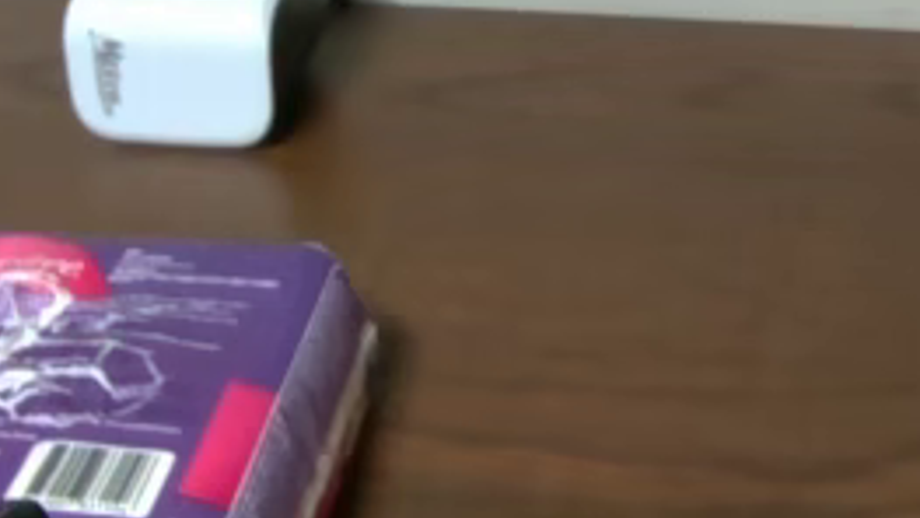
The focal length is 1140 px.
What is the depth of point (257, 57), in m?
0.453
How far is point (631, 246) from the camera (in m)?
0.421
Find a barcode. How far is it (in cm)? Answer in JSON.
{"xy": [96, 481], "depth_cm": 24.1}
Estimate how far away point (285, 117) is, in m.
0.491
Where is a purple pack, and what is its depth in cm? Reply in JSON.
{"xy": [113, 379], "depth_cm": 26.7}
